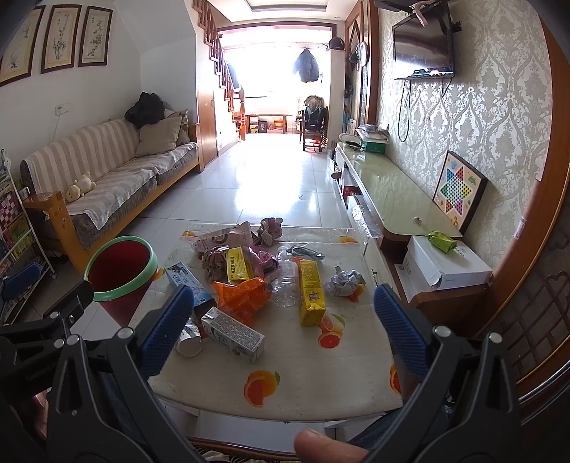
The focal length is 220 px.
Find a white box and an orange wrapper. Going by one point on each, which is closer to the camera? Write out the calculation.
White box: at (460, 267), depth ≈ 53.2 cm
Orange wrapper: at (240, 301), depth ≈ 37.4 cm
Depths: 37.4 < 53.2
Closer to the camera: orange wrapper
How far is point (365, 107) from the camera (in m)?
1.951
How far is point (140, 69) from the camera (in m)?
1.770
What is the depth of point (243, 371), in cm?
30.1
